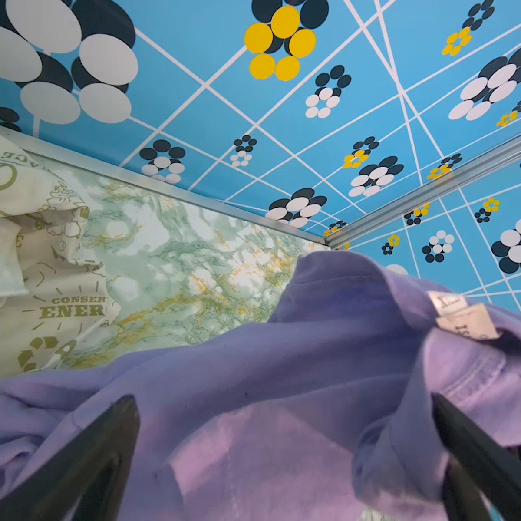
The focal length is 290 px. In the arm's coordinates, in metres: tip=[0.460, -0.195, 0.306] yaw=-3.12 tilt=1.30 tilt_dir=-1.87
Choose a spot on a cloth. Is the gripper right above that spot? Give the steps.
Cloth: pixel (332, 446)
Going straight down, the gripper lands at: (14, 469)
Offset right in the picture: about 0.039 m
Offset up in the picture: about -0.006 m, after correcting for the viewing angle (in raw pixels, the point is above the landing spot)
Picture right, in the arm's axes = (cos(yaw), sin(yaw)) = (cos(-3.12), sin(-3.12)) = (-1.000, -0.022)
Picture up, in the arm's axes = (-sin(yaw), cos(yaw)) = (0.022, -1.000)
Move = offset right * picture right + offset up * picture up = 0.039 * (-1.000, -0.022) + (-0.006) * (0.022, -1.000) = (-0.039, 0.005) m
Goal = tip + move = (0.460, -0.195) + (-0.039, 0.005) = (0.421, -0.190) m
Distance to move = sqrt((-0.039)^2 + 0.005^2) = 0.039 m
Lined up (within 0.02 m)? 0.039 >= 0.02, so no
